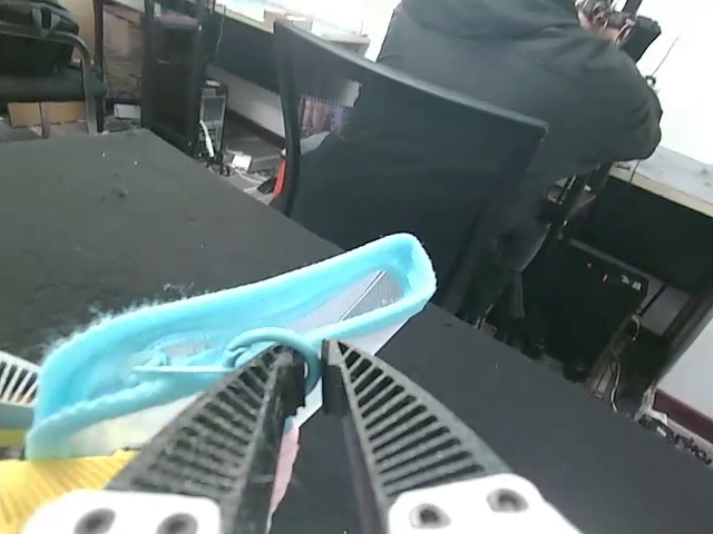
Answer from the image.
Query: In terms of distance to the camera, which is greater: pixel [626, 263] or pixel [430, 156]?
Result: Pixel [626, 263].
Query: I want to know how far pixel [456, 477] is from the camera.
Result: 0.08 meters.
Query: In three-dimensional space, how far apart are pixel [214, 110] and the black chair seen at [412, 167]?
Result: 1.72 meters.
